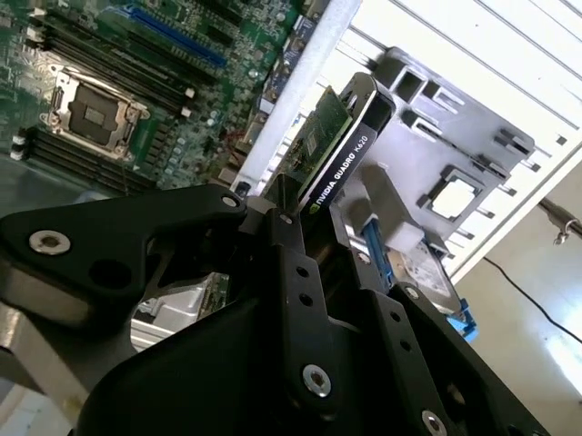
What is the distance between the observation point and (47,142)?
39.4 centimetres

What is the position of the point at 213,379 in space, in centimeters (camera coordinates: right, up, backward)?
(-1.4, -2.9, -6.3)

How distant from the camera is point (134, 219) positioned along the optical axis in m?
0.08

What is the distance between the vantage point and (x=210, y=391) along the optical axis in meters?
0.06

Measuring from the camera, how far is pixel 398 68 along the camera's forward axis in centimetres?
35.2

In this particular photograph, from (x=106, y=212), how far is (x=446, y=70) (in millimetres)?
405

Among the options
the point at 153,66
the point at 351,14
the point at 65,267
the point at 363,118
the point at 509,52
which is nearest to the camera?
the point at 65,267

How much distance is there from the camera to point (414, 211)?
1.541 feet

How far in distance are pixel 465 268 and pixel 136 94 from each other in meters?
0.49

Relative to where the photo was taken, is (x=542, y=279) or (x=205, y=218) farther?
(x=542, y=279)

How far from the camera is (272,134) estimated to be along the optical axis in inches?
9.66

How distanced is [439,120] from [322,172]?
331 millimetres

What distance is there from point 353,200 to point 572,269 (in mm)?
1818

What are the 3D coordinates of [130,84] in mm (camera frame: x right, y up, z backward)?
(-163, 135, -364)

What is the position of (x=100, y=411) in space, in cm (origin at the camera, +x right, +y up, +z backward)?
(-2.7, -2.8, -5.1)

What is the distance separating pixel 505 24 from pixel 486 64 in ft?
0.13

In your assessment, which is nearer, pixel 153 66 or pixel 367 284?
pixel 367 284

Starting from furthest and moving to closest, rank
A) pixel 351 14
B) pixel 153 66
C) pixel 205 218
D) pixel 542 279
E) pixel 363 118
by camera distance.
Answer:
pixel 542 279
pixel 153 66
pixel 351 14
pixel 363 118
pixel 205 218

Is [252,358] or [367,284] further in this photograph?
[367,284]

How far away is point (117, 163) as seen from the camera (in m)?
0.41

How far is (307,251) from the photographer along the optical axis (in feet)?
0.45

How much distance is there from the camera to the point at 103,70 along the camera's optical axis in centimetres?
35.7

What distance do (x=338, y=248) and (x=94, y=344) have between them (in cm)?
7.8
